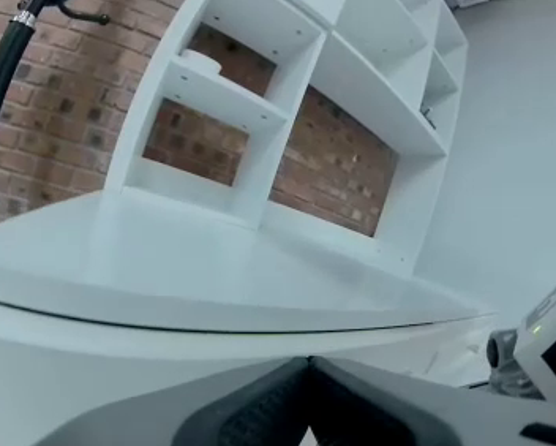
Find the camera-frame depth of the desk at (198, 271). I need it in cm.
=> 15.5
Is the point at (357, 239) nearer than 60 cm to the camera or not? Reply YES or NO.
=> NO.
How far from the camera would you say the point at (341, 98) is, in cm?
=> 80.0
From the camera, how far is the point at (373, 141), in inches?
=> 41.3
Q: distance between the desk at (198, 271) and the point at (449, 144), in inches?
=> 43.2
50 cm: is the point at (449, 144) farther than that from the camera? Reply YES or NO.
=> YES.
